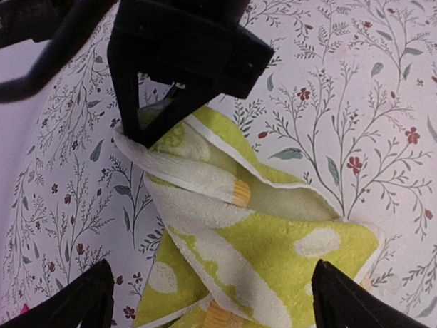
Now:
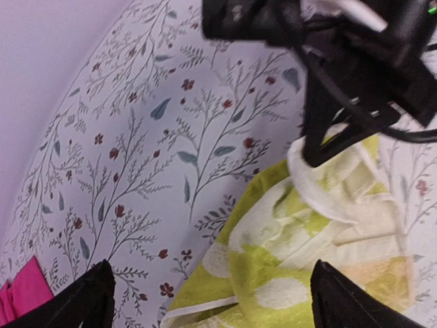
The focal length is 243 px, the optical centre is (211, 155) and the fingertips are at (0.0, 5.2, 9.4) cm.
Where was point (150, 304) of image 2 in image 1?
[120, 327]
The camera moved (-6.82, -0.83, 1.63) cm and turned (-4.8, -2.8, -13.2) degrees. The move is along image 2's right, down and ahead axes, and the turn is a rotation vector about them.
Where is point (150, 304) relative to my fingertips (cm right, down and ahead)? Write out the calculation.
Same point in image 1: (120, 327)
Lens distortion: too large to triangulate
Depth by eye ≈ 22.1 cm
Right of the camera ≈ -6.5 cm
Down from the camera ≈ 15.9 cm
From the fingertips = (right, down, depth) - fingertips = (-6.5, 15.9, 22.1) - (0.0, 5.2, 9.4) = (-6.5, 10.7, 12.7) cm
If I closed now, would that point be between the fingertips? no
